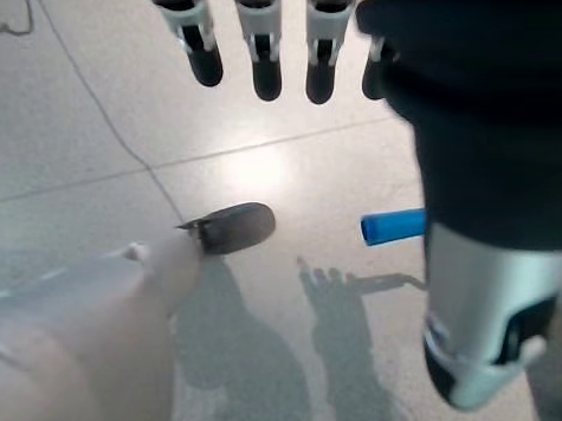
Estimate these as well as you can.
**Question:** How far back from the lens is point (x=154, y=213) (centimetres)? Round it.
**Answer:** About 63 cm.

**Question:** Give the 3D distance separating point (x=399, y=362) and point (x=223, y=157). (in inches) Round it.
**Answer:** About 17 in.

